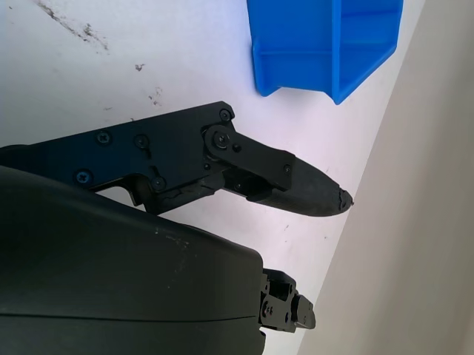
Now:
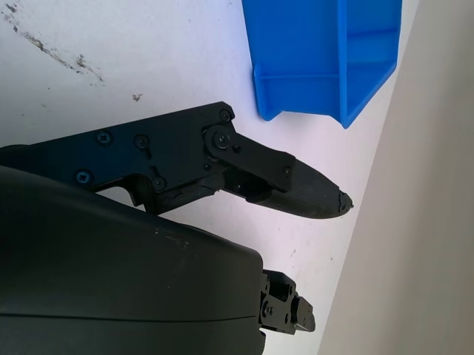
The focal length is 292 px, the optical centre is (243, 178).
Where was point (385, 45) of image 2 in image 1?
[387, 25]
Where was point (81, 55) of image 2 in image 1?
[88, 24]
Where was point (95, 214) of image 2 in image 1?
on the gripper
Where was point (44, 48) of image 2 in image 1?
[54, 16]
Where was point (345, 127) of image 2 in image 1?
[337, 103]
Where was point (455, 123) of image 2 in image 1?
[458, 108]
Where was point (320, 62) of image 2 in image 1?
[315, 39]
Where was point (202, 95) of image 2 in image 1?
[201, 68]
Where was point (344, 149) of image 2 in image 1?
[343, 130]
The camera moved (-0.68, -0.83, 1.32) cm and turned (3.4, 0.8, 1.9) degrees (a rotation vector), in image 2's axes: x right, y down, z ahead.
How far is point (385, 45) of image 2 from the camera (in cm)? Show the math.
Same point in image 1: (387, 25)
Lens distortion: small
Without the rotation = (387, 25) rotated by (-3.4, -0.8, -1.9) degrees = (373, 43)
Shift in x = 373 - 385 = -12 px
Pixels from centre = 373 - 243 = 130 px
Depth = (focal length * move right - pixels from centre * move ahead) / shift = (292 * (-0.68) - 130 * 1.32) / (-12) = (-198.56 - 171.6) / (-12) = -370.16 / (-12) = 30.8 cm
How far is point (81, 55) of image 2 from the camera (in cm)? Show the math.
Same point in image 1: (88, 24)
Lens distortion: small
Without the rotation = (88, 24) rotated by (-3.4, -0.8, -1.9) degrees = (83, 50)
Shift in y = 50 - 55 = -5 px, too small to triangulate
Depth: about 11.9 cm
